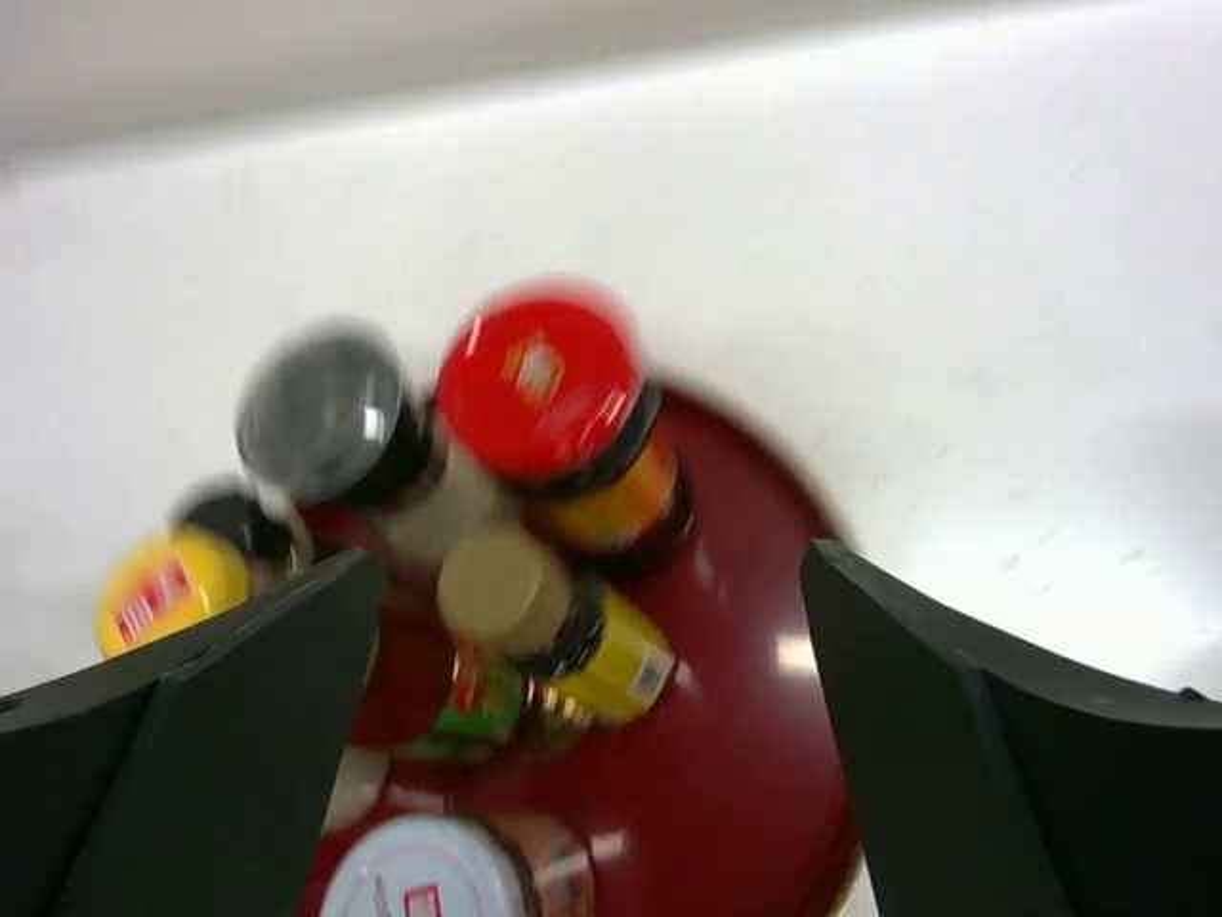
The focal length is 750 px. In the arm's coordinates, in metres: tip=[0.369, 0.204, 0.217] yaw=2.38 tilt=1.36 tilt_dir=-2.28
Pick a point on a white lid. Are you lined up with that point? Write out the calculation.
White lid: pixel (422, 864)
Spot straight below the gripper: (721, 716)
Offset right in the picture ≈ -0.080 m
Offset up in the picture ≈ -0.054 m
Picture right, in the arm's axes = (cos(yaw), sin(yaw)) = (cos(2.38), sin(2.38)) = (-0.724, 0.690)
Picture up, in the arm's axes = (-sin(yaw), cos(yaw)) = (-0.690, -0.724)
Move = offset right · picture right + offset up · picture up = -0.080 · (-0.724, 0.690) + (-0.054) · (-0.690, -0.724) = (0.095, -0.016) m
Target = tip + move = (0.369, 0.204) + (0.095, -0.016) = (0.464, 0.188) m
Distance to move = √(0.095² + (-0.016)²) = 0.096 m
Lined up (within 0.02 m)? 0.096 ≥ 0.02, so no
